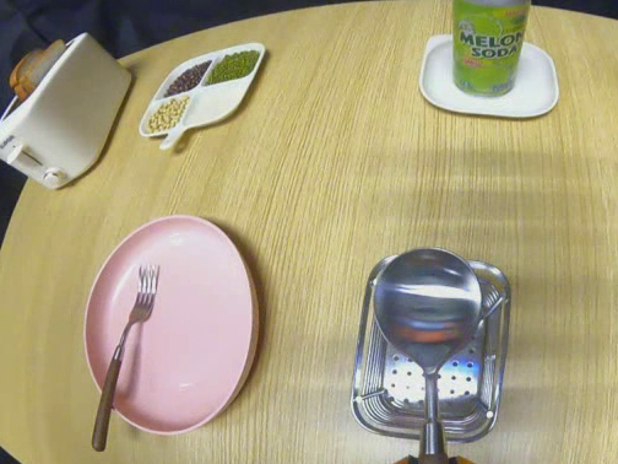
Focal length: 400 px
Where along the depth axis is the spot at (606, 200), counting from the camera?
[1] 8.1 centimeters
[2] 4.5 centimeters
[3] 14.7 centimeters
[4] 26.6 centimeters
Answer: 4
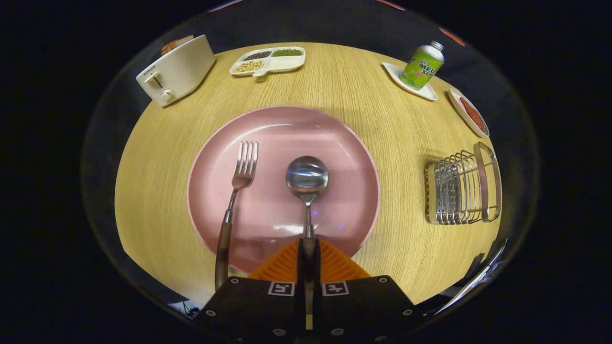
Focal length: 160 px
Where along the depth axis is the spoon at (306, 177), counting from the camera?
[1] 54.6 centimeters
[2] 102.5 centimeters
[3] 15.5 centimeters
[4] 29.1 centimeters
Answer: 3
